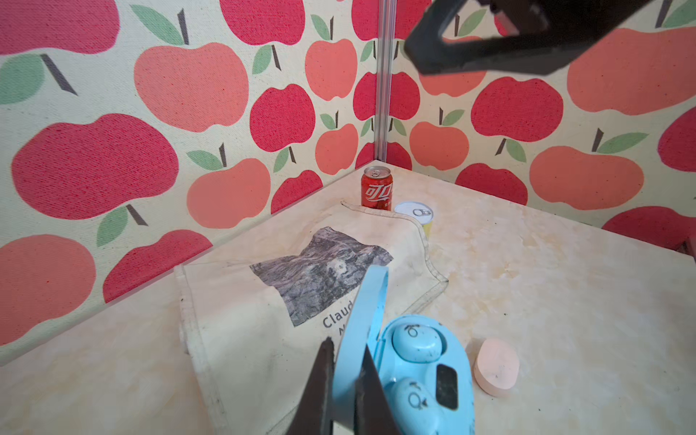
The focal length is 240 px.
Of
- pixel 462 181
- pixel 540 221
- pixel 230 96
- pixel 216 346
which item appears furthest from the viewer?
pixel 462 181

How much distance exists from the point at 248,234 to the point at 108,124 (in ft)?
0.921

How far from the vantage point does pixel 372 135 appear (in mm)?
856

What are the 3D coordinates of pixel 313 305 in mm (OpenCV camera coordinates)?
(-36, 106, 297)

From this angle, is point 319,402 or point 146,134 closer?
point 319,402

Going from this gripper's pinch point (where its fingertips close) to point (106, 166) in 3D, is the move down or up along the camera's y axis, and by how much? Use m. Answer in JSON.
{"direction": "up", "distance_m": 0.118}

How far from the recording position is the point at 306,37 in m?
0.566

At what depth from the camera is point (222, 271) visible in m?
0.368

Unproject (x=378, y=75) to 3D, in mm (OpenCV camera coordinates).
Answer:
(111, -409, 773)

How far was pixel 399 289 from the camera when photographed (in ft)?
1.188

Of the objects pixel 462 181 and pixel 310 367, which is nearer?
pixel 310 367

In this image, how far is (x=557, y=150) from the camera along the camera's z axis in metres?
0.561

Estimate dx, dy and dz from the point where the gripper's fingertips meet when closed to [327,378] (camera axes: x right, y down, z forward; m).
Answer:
(-0.005, -0.004, -0.022)

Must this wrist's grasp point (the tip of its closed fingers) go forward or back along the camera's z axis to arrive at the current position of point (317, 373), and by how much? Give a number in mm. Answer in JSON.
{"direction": "back", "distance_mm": 20}

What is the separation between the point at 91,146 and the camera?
360mm

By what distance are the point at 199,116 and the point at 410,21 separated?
601 mm

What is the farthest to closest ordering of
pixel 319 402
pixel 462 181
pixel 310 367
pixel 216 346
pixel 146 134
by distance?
pixel 462 181, pixel 146 134, pixel 310 367, pixel 216 346, pixel 319 402

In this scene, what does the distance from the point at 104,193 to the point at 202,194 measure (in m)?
0.144

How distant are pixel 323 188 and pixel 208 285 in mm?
475

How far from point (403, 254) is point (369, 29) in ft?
2.092

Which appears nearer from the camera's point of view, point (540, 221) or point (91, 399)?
point (91, 399)

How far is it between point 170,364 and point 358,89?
736 mm

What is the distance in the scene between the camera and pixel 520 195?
2.136ft

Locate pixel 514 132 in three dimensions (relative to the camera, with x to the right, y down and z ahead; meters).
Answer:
(0.425, -0.188, 0.604)

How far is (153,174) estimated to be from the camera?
42.6 centimetres

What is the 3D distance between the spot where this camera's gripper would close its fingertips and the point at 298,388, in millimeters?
215

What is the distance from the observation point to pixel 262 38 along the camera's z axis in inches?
19.53
